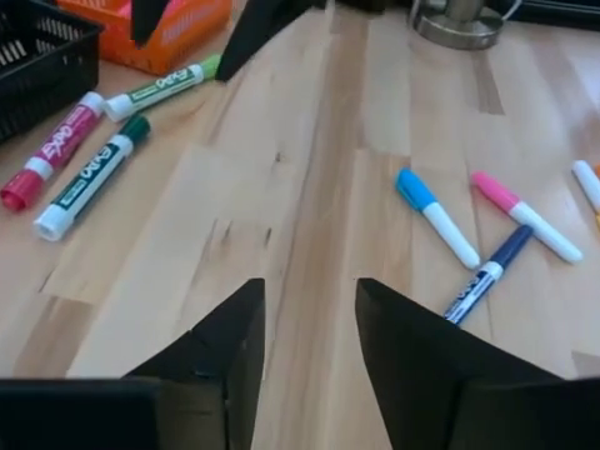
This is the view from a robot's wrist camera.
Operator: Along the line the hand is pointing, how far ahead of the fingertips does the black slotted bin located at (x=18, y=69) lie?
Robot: 203 mm
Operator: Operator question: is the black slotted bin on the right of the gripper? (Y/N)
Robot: N
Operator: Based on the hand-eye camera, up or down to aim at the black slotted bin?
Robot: up
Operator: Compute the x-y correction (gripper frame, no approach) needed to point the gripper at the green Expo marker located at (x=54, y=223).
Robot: 147 mm to the left, 25 mm down
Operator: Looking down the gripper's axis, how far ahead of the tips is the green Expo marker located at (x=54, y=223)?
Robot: 135 mm
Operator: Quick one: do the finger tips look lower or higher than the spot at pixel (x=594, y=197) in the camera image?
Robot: lower
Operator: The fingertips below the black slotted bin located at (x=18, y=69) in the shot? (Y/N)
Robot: Y
